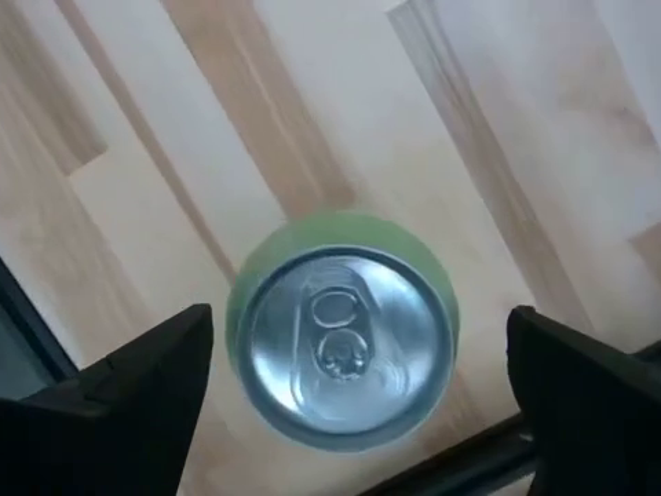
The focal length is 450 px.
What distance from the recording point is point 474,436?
0.779 feet

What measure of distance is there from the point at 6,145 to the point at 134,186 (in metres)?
0.069

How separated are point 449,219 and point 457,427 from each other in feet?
0.361

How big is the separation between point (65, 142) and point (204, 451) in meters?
0.178

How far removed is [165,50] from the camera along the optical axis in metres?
0.216

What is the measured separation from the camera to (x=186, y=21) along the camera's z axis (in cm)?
21.4

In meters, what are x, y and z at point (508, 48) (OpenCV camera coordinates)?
(0.085, -0.095, 0.215)

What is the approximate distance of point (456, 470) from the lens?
0.235 meters

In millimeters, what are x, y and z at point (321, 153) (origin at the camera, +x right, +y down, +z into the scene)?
(-5, -47, 222)

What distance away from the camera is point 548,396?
0.088m

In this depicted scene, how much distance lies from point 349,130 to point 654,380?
0.576ft

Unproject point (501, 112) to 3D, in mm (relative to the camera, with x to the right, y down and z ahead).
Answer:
(83, -66, 219)

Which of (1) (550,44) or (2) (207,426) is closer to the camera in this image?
(1) (550,44)

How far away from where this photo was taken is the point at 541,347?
89 millimetres

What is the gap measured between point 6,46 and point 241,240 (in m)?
0.151

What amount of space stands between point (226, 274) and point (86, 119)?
0.105 metres

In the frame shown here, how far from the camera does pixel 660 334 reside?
230 millimetres

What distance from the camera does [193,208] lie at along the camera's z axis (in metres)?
0.225

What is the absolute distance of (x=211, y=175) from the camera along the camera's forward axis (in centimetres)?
22.3

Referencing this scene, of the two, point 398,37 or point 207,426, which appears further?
point 207,426
